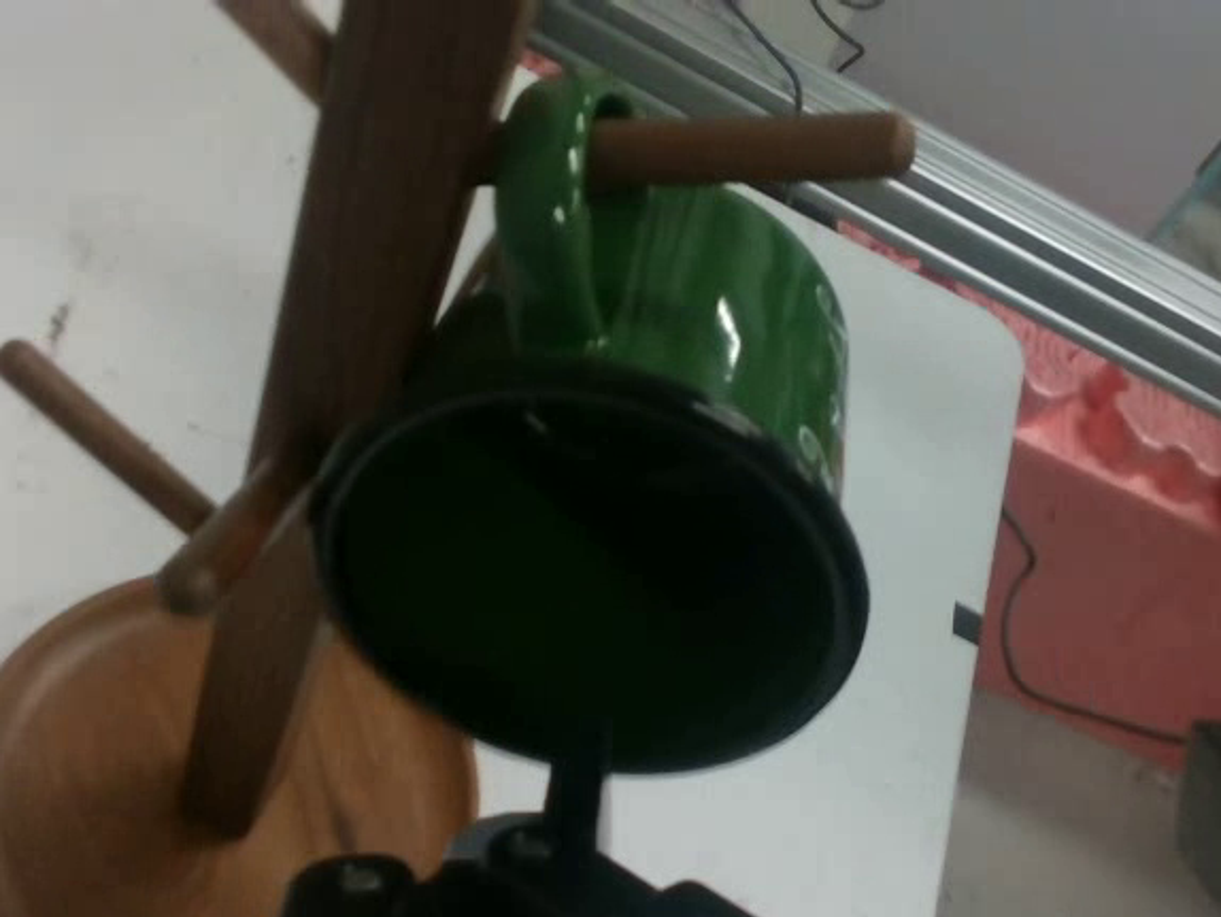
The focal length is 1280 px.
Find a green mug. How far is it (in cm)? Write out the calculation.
Position in the image: (588, 541)
Endpoints: (494, 743), (773, 217)
Size in pixels = sqrt((773 - 494)^2 + (743 - 217)^2) = 595 px
Physical size ≈ 10.5 cm
Depth = focal length * physical size / size in pixels = 1280 * 10.5 / 595 = 22.6 cm
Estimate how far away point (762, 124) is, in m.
0.181
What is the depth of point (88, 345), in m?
0.474
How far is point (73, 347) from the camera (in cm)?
47.1
